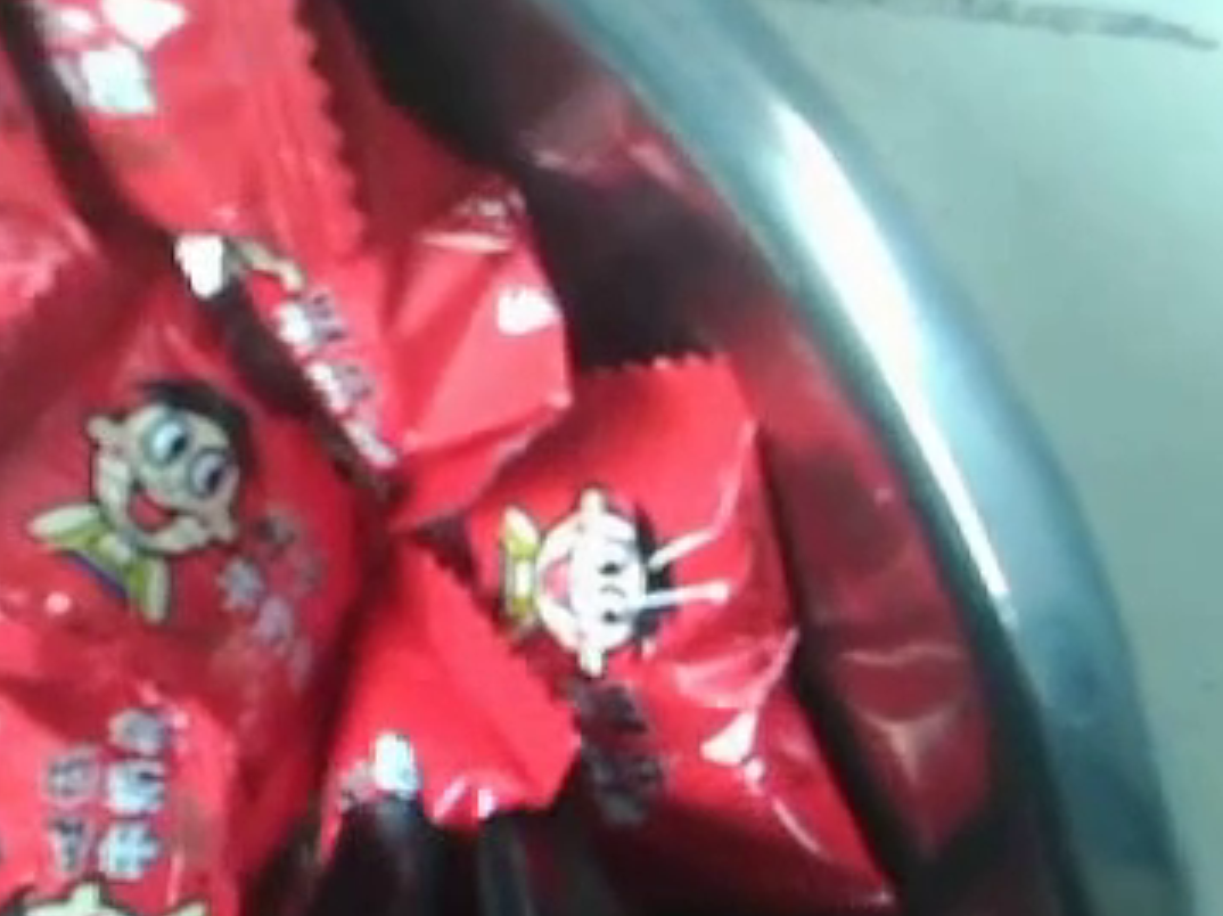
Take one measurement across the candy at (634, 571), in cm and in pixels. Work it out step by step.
Physical span ≈ 4.0 cm
Endpoints: (580, 385), (731, 904)
Apparent span = sqrt((731 - 580)^2 + (904 - 385)^2) = 541 px
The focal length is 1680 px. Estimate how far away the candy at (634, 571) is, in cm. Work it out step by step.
Distance = focal length * physical span / apparent span = 1680 * 4.0 / 541 = 12.4 cm
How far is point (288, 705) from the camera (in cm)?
12.6
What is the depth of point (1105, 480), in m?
0.14
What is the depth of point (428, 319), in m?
0.11
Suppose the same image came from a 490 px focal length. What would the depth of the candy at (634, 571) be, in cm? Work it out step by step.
Distance = focal length * physical span / apparent span = 490 * 4.0 / 541 = 3.6 cm
